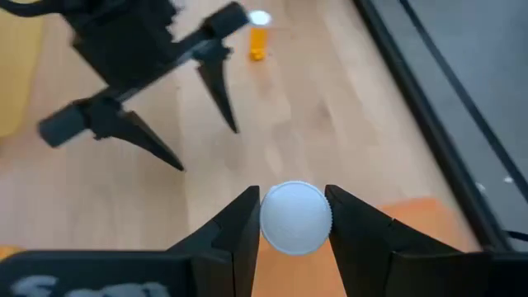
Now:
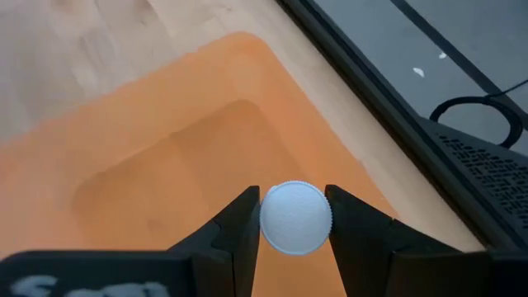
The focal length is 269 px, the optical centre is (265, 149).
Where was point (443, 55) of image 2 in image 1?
[509, 179]
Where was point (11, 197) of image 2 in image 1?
hidden
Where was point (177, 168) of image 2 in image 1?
[331, 265]
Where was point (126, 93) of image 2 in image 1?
hidden
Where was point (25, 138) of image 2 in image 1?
[223, 195]
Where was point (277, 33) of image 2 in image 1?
[424, 173]
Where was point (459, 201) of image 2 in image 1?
out of view
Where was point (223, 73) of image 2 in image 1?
[378, 195]
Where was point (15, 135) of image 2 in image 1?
[217, 190]
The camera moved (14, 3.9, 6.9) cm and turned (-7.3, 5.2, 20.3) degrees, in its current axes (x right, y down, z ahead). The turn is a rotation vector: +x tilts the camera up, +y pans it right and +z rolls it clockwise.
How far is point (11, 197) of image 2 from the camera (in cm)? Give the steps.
Match in image 1: hidden, so can't triangulate
Depth by eye ≈ 20.0 cm
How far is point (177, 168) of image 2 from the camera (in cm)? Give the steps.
Match in image 1: (331, 265)
Lens distortion: small
With the camera's turn undone = (331, 265) rotated by (7.3, -5.2, -20.3) degrees = (332, 201)
Shift in x = 332 - 177 = 155 px
Pixels from centre = 332 - 265 = 67 px
Depth = (focal length · move right - pixels from centre · move ahead) / shift = (269 · 14 - 67 · 6.9) / 155 = (3766 - 462.3) / 155 = 3303.7 / 155 = 21.3 cm
